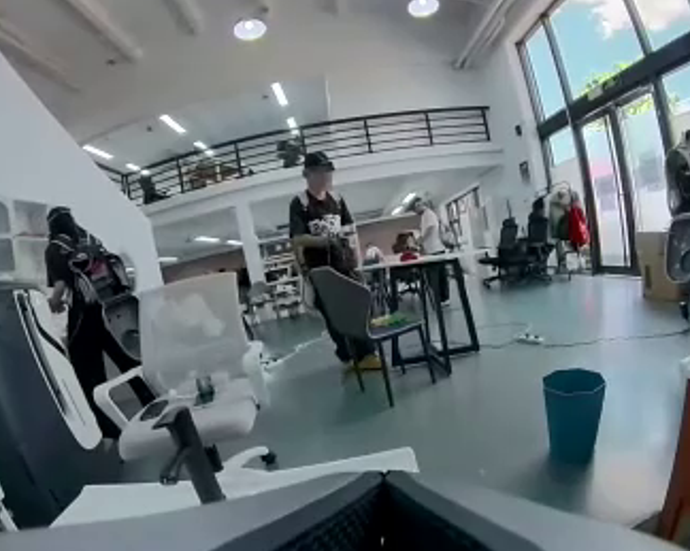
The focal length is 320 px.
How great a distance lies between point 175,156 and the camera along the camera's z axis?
6079mm

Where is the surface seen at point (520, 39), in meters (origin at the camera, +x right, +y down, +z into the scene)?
(2.808, -4.127, 4.435)

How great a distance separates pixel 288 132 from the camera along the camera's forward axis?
6.087 meters

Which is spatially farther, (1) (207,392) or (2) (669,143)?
(2) (669,143)

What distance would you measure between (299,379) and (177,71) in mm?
6313

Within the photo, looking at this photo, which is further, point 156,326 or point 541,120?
point 541,120

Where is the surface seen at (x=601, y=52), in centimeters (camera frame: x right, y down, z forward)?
(315.8, -303.9, 302.1)

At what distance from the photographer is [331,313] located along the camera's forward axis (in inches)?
70.72

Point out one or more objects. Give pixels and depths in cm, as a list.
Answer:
- railed mezzanine (273, 139): 617.6 cm
- teal bin (573, 411): 82.4 cm

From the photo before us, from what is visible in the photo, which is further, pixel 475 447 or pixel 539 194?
pixel 539 194

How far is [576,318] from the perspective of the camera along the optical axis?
235.0 centimetres

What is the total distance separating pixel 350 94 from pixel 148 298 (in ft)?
19.505

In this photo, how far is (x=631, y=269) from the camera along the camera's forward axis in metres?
3.297

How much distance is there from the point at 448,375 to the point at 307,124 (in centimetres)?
568.8

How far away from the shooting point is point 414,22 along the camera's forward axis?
18.007 ft

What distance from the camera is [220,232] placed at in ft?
20.518

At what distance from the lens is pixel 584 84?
3497 mm

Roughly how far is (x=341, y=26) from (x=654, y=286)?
6578mm
